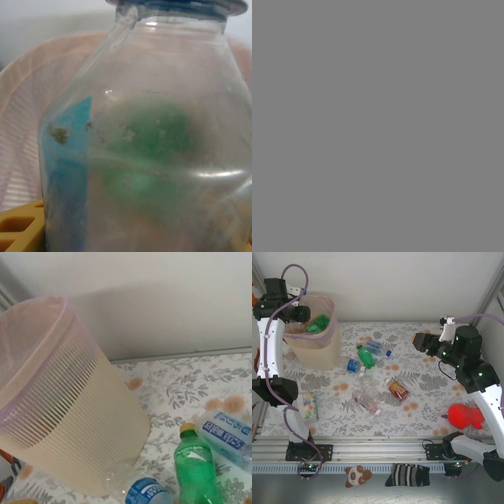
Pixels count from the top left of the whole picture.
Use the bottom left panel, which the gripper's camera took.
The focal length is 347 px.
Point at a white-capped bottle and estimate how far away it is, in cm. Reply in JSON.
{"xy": [147, 500], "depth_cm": 51.0}
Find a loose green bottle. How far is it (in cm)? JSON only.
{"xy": [196, 474], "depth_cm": 50.8}
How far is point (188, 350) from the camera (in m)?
0.835
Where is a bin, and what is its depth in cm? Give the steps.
Location: (60, 417)
Opposite edges: (13, 455), (97, 345)
Size in pixels = √((97 − 13)² + (455 − 345)²) = 138 px
True size ≈ 21.6 cm
Distance = focal length × true size / size in pixels = 347 × 21.6 / 138 = 54.3 cm
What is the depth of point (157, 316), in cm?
78.7
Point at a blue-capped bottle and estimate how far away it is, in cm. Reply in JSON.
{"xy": [241, 442], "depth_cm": 49.8}
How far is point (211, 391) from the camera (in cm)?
66.8
